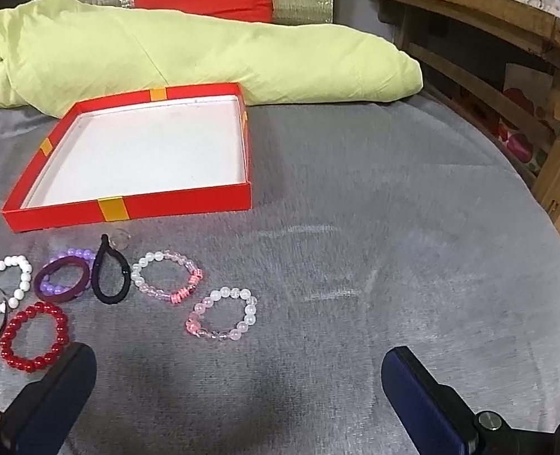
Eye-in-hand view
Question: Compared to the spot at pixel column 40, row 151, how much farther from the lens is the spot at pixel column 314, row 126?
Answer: About 10.8 centimeters

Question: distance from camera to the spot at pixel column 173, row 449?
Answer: About 16.9 centimeters

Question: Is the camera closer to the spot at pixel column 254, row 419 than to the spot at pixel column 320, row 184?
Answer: Yes

